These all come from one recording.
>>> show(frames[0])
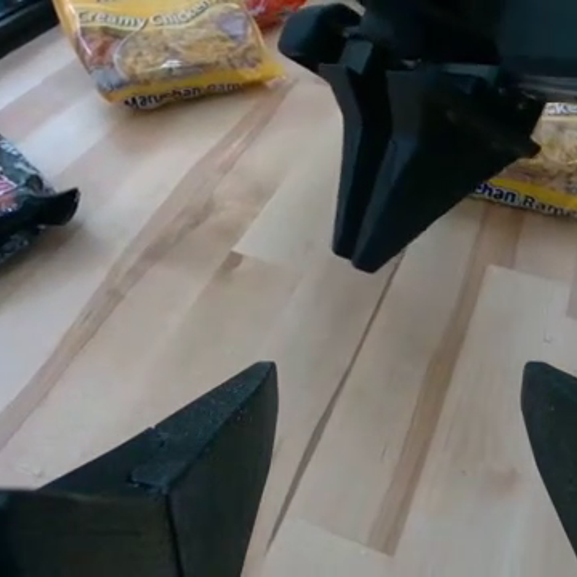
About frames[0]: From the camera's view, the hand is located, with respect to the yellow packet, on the right.
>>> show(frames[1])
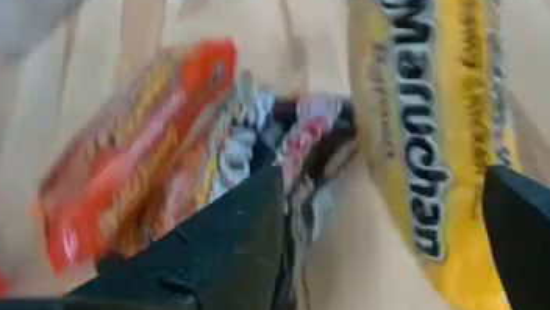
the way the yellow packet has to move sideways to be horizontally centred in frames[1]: left.
